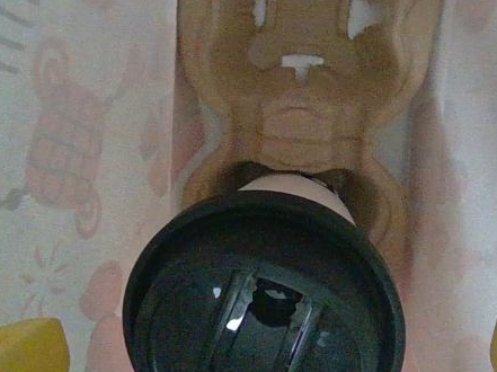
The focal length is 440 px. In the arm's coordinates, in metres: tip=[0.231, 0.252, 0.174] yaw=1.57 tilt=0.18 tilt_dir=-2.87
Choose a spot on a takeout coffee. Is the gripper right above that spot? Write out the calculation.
Takeout coffee: pixel (265, 316)
Going straight down, the gripper lands at: (283, 283)
Offset right in the picture ≈ -0.006 m
Offset up in the picture ≈ -0.012 m
Picture right, in the arm's axes = (cos(yaw), sin(yaw)) = (cos(1.57), sin(1.57)) = (0.001, 1.000)
Picture up, in the arm's axes = (-sin(yaw), cos(yaw)) = (-1.000, 0.001)
Move = offset right · picture right + offset up · picture up = -0.006 · (0.001, 1.000) + (-0.012) · (-1.000, 0.001) = (0.012, -0.006) m
Goal = tip + move = (0.231, 0.252) + (0.012, -0.006) = (0.243, 0.246) m
Distance to move = √(0.012² + (-0.006)²) = 0.013 m
Lined up (within 0.02 m)? 0.013 < 0.02, so yes
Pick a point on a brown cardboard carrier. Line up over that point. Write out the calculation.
Brown cardboard carrier: pixel (302, 69)
Going straight down, the gripper lands at: (283, 283)
Offset right in the picture ≈ 0.006 m
Offset up in the picture ≈ 0.047 m
Picture right, in the arm's axes = (cos(yaw), sin(yaw)) = (cos(1.57), sin(1.57)) = (0.001, 1.000)
Picture up, in the arm's axes = (-sin(yaw), cos(yaw)) = (-1.000, 0.001)
Move = offset right · picture right + offset up · picture up = 0.006 · (0.001, 1.000) + 0.047 · (-1.000, 0.001) = (-0.047, 0.006) m
Goal = tip + move = (0.231, 0.252) + (-0.047, 0.006) = (0.184, 0.258) m
Distance to move = √((-0.047)² + 0.006²) = 0.047 m
Lined up before the move (within 0.02 m)? 0.047 ≥ 0.02, so no
